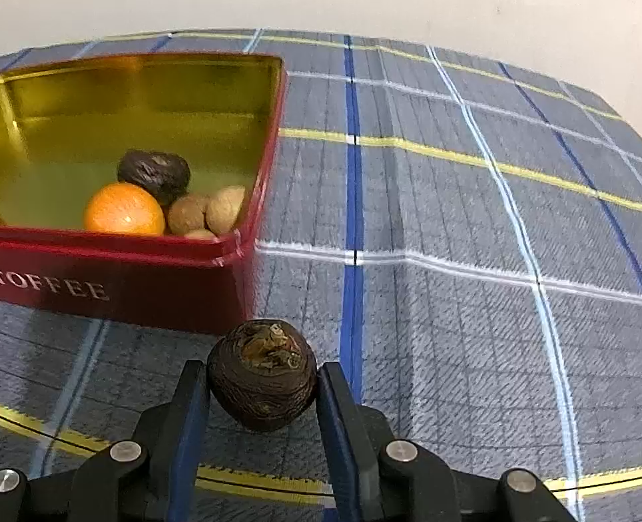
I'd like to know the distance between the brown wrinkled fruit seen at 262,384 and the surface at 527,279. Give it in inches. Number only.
6.3
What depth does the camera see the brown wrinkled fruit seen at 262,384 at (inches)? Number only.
4.3
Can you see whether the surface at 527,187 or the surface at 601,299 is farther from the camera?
surface at 527,187
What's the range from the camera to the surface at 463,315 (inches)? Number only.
7.1
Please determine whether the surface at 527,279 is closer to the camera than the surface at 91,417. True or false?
false
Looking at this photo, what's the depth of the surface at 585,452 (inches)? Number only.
5.4
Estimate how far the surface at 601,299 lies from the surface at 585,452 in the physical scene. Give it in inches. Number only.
3.9
